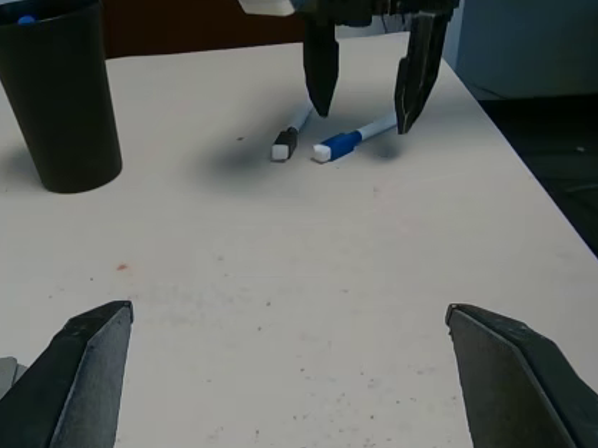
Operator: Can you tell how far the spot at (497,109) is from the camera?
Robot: 2162mm
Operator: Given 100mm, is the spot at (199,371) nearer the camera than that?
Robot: no
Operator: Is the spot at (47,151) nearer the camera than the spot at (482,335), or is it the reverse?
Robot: the spot at (482,335)
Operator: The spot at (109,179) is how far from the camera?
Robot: 378mm
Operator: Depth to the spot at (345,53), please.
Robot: 583mm
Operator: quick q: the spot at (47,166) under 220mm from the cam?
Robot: no
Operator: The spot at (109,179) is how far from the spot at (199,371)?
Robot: 195mm
